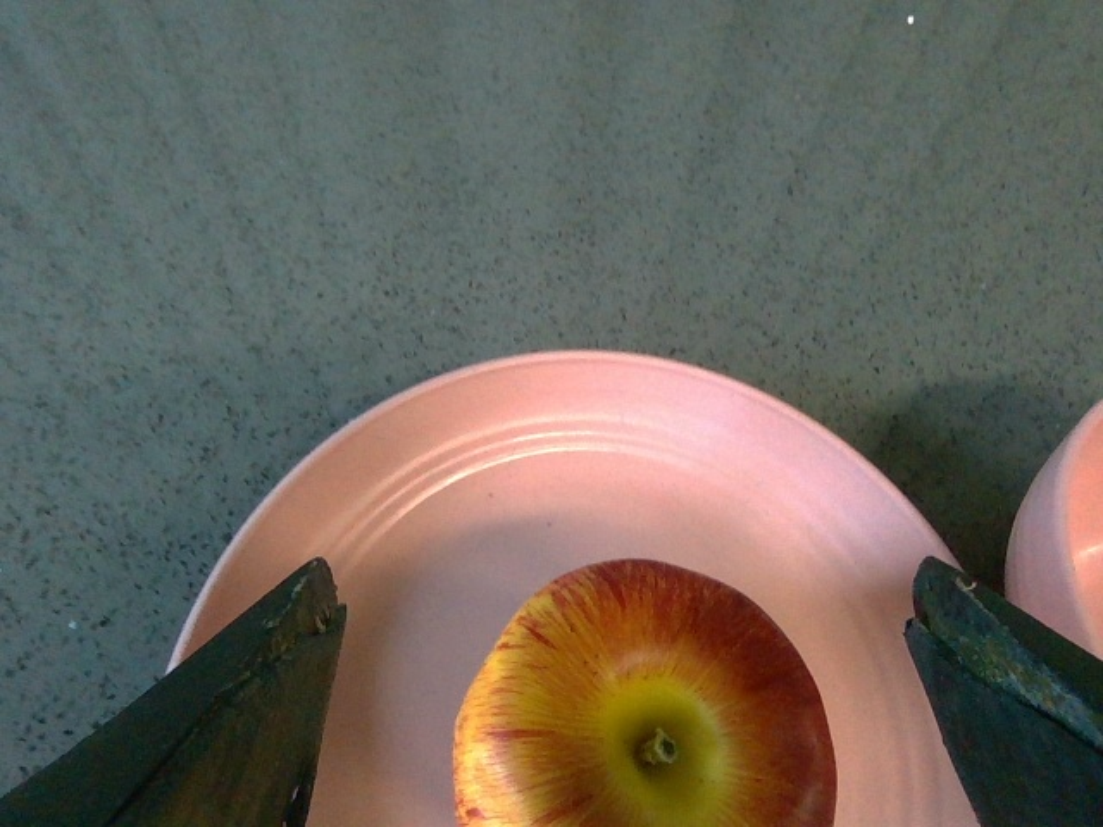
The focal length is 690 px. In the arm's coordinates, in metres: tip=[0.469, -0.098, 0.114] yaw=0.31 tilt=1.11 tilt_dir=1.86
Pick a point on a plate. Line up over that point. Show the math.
Plate: pixel (517, 467)
Spot straight below the gripper: (589, 625)
Gap right in the picture ≈ -0.014 m
Gap up in the picture ≈ 0.064 m
Picture right, in the arm's axes = (cos(yaw), sin(yaw)) = (cos(0.31), sin(0.31)) = (0.952, 0.305)
Picture up, in the arm's axes = (-sin(yaw), cos(yaw)) = (-0.305, 0.952)
Move = gap right · picture right + gap up · picture up = -0.014 · (0.952, 0.305) + 0.064 · (-0.305, 0.952) = (-0.033, 0.057) m
Goal = tip + move = (0.469, -0.098) + (-0.033, 0.057) = (0.436, -0.041) m
Distance to move = √((-0.033)² + 0.057²) = 0.066 m
Lined up already (within 0.02 m)? 0.066 ≥ 0.02, so no
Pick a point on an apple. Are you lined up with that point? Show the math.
Apple: pixel (647, 705)
Spot straight below the gripper: (589, 625)
Gap right in the picture ≈ 0.010 m
Gap up in the picture ≈ -0.014 m
Picture right, in the arm's axes = (cos(yaw), sin(yaw)) = (cos(0.31), sin(0.31)) = (0.952, 0.305)
Picture up, in the arm's axes = (-sin(yaw), cos(yaw)) = (-0.305, 0.952)
Move = gap right · picture right + gap up · picture up = 0.010 · (0.952, 0.305) + (-0.014) · (-0.305, 0.952) = (0.014, -0.010) m
Goal = tip + move = (0.469, -0.098) + (0.014, -0.010) = (0.483, -0.108) m
Distance to move = √(0.014² + (-0.010)²) = 0.017 m
Lined up (within 0.02 m)? 0.017 < 0.02, so yes
